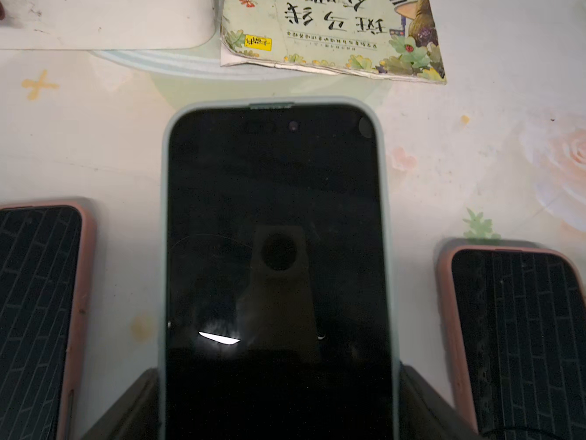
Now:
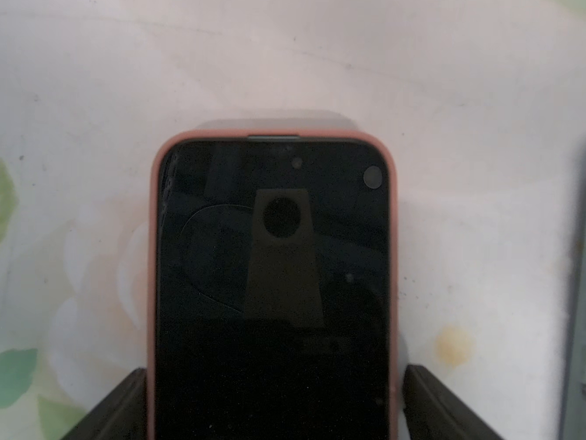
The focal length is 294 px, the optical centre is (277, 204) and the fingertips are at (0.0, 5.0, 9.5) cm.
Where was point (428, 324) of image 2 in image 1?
[125, 314]
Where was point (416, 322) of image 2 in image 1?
[115, 313]
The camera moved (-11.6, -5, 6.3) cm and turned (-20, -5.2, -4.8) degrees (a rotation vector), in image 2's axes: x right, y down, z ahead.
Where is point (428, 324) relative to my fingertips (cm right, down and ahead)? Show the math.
In image 1: (125, 314)
Lens distortion: small
Without the rotation = (125, 314) rotated by (20, 5.2, 4.8) degrees = (161, 194)
Parallax in x = 161 - 428 = -267 px
Pixels from centre = 161 - 277 = -116 px
Depth = (focal length * move right - pixels from centre * move ahead) / parallax = (294 * (-11.6) - (-116) * 6.3) / (-267) = (-3410.4 - (-730.8)) / (-267) = -2679.6 / (-267) = 10.0 cm
Right of the camera ~ 5.2 cm
Down from the camera ~ 3.8 cm
From the fingertips = (right, down, depth) - fingertips = (5.2, 3.8, 10.0) - (0.0, 5.0, 9.5) = (5.2, -1.2, 0.5) cm
Would the fingertips close on that exact spot? no
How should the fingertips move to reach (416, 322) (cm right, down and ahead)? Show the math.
In image 1: (115, 313)
Lens distortion: small
Without the rotation = (115, 313) rotated by (20, 5.2, 4.8) degrees = (152, 192)
Parallax in x = 152 - 416 = -264 px
Pixels from centre = 152 - 277 = -125 px
Depth = (focal length * move right - pixels from centre * move ahead) / parallax = (294 * (-11.6) - (-125) * 6.3) / (-264) = (-3410.4 - (-787.5)) / (-264) = -2622.9 / (-264) = 9.9 cm
Right of the camera ~ 4.7 cm
Down from the camera ~ 3.7 cm
From the fingertips = (right, down, depth) - fingertips = (4.7, 3.7, 9.9) - (0.0, 5.0, 9.5) = (4.7, -1.3, 0.4) cm
Would the fingertips close on that exact spot? maybe
